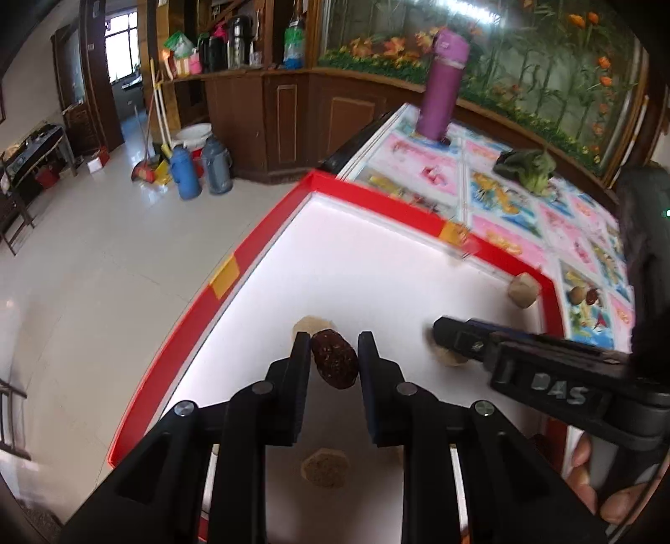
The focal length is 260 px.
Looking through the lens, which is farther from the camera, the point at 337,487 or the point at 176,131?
the point at 176,131

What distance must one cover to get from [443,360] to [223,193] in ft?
5.258

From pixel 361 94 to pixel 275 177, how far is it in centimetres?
72.6

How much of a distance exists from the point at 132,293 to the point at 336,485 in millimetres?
1308

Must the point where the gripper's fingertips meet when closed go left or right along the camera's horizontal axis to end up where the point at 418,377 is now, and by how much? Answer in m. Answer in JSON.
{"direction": "right", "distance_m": 0.055}

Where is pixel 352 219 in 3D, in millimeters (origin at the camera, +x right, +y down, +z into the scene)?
(18, -51, 224)

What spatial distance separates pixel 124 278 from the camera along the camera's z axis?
1012mm

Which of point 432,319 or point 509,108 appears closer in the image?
point 432,319

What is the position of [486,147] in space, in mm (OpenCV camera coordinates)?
(343, -284, 444)

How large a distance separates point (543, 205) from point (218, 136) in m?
1.653

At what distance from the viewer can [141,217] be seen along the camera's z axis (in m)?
1.293

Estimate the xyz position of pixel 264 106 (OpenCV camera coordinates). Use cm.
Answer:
(-35.8, -89.0, 110.6)

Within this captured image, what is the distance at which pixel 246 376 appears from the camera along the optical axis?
0.135m

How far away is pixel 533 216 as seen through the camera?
0.303 m

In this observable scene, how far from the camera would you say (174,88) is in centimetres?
115.1

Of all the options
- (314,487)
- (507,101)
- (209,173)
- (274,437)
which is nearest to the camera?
(274,437)

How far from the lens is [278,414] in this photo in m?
0.068

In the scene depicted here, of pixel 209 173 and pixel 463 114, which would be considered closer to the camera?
pixel 463 114

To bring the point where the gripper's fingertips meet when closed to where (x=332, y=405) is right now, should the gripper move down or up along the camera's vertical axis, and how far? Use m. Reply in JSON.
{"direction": "down", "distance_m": 0.038}

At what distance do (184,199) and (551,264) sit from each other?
1.753 meters

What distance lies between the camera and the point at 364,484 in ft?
0.342

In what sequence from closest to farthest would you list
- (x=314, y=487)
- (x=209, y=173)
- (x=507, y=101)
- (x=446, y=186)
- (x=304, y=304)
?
(x=314, y=487), (x=304, y=304), (x=446, y=186), (x=507, y=101), (x=209, y=173)

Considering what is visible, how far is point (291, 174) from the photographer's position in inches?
59.55

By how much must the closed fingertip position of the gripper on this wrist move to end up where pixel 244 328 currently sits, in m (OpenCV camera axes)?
(-0.055, -0.002, 0.022)

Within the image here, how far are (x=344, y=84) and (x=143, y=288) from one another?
4.616 ft

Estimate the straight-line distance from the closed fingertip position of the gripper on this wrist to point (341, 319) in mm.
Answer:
36

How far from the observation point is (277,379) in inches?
3.30
